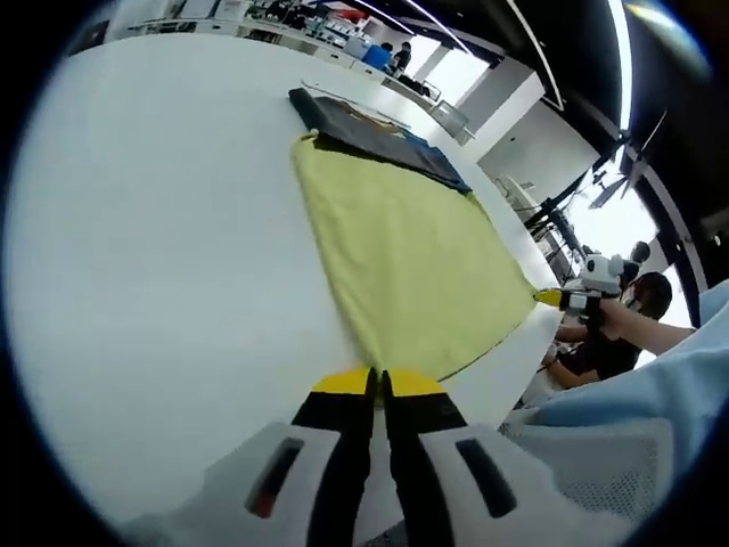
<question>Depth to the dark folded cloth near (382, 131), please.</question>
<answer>Approx. 36.4 centimetres.</answer>
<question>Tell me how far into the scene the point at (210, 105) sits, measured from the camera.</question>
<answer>Approx. 17.4 centimetres.</answer>
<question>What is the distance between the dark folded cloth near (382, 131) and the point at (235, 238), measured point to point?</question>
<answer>Approx. 33.7 centimetres.</answer>
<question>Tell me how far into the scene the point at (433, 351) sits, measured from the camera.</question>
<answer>Approx. 16.2 centimetres.</answer>
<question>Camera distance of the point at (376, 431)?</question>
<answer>Approx. 10.8 centimetres.</answer>
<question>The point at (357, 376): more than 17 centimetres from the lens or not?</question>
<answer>No.</answer>
